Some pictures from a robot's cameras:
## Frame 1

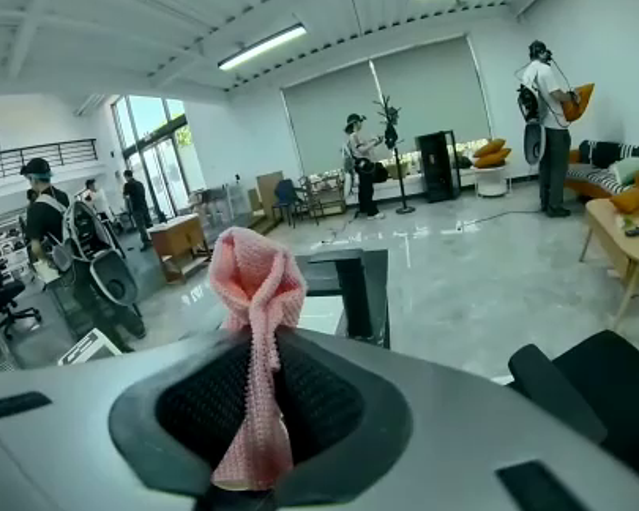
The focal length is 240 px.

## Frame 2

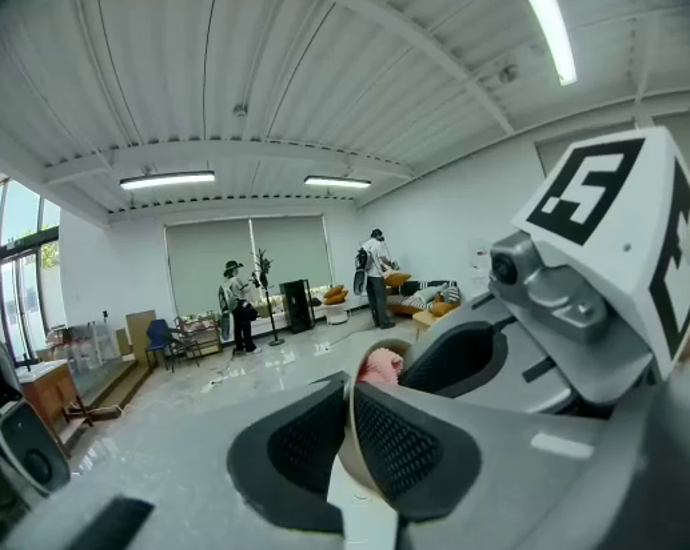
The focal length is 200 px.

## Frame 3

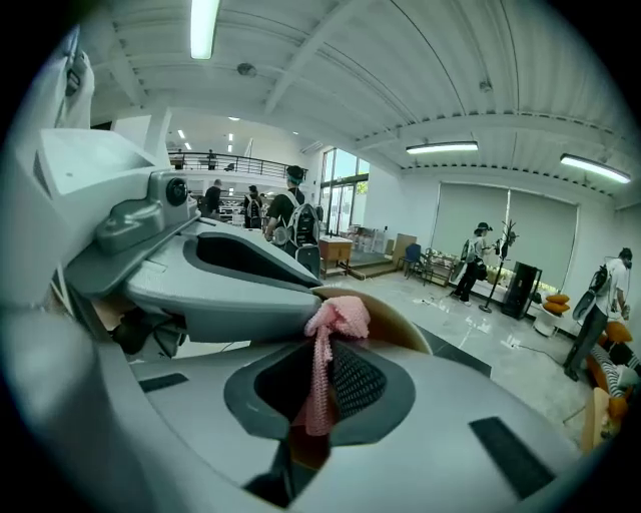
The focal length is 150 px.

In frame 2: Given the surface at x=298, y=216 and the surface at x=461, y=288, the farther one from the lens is the surface at x=298, y=216.
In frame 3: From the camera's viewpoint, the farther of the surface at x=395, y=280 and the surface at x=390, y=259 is the surface at x=390, y=259.
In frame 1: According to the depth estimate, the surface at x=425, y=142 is 3.4 m from the camera.
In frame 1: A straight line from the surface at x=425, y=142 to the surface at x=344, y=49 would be 2.1 m long.
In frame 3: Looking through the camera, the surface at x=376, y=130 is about 2.3 m away.
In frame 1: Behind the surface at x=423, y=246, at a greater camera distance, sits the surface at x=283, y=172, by 2.0 m.
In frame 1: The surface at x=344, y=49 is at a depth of 3.3 m.
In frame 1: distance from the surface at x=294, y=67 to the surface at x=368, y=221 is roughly 3.1 m
